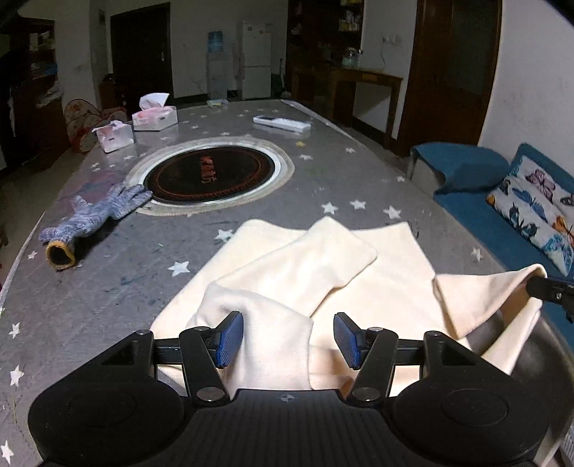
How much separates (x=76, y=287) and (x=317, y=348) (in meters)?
0.267

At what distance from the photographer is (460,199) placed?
1.026m

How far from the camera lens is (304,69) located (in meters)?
2.022

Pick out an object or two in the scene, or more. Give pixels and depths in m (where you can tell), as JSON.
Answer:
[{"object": "grey star-patterned table", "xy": [126, 287], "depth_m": 0.237}, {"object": "cream garment", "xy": [323, 273], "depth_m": 0.246}, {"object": "blue-grey knit glove", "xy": [97, 216], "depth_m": 0.273}, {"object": "butterfly cushion", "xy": [538, 208]}, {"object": "white remote", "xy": [282, 124], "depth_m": 0.608}, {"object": "round black hotplate", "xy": [210, 174], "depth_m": 0.431}]

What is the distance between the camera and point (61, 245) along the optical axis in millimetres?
216

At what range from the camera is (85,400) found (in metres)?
0.045

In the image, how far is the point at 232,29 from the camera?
10.489ft

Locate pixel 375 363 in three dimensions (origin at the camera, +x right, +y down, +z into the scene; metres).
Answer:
(0.028, 0.035, 0.077)

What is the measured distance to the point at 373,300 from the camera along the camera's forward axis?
236 millimetres

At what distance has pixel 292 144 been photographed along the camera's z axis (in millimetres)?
537

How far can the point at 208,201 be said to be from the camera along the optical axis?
0.364 m

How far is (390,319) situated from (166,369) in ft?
0.623

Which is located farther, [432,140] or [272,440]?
[432,140]

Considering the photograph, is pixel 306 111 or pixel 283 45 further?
pixel 283 45

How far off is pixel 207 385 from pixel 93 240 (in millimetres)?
332

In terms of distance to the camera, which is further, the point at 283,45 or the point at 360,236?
the point at 283,45

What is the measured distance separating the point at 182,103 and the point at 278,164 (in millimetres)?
4542

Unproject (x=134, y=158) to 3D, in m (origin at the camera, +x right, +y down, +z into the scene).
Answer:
(-0.340, -0.208, 0.491)
